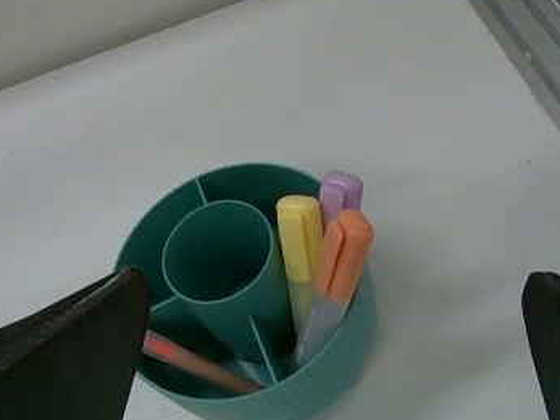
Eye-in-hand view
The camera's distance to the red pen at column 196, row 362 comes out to 0.355 metres.
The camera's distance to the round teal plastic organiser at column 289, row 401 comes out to 0.336 metres.
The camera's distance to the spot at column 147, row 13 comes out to 0.626 metres.
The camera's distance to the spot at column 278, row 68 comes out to 0.569 metres.
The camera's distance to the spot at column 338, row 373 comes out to 0.353 metres.
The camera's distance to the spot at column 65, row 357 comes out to 0.111 metres.
